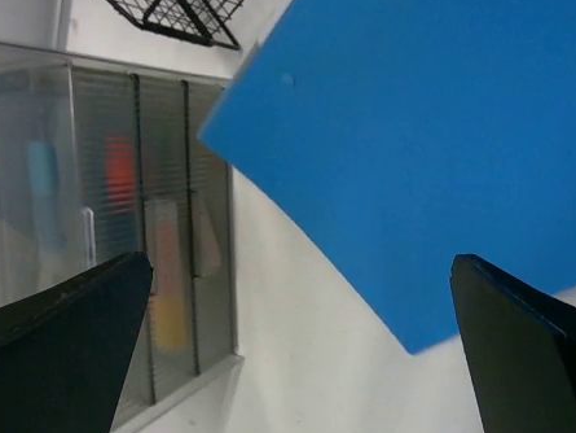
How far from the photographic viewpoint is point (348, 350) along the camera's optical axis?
41.2cm

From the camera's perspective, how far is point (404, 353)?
0.388 meters

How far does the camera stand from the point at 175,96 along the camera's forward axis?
1.238ft

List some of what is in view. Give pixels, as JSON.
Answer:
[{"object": "blue folder", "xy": [510, 83]}]

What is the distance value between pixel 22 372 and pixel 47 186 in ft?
1.314

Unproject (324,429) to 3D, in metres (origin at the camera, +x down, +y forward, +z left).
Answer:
(0.182, 0.434, -0.031)

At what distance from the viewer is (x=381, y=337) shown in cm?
39.6

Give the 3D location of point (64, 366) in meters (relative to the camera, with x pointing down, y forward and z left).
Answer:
(0.030, 0.105, 0.045)

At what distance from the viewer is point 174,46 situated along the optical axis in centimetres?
46.0

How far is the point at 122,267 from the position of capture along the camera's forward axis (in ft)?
0.441

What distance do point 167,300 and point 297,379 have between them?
0.138 metres

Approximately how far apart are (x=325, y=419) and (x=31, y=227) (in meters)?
0.309

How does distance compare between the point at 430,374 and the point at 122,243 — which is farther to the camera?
the point at 430,374

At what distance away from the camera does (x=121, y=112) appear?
0.332 meters

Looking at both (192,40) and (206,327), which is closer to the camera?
(192,40)

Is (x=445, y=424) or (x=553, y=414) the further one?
(x=445, y=424)

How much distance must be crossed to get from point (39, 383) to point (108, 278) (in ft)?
0.111

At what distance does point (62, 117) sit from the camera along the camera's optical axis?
302 mm
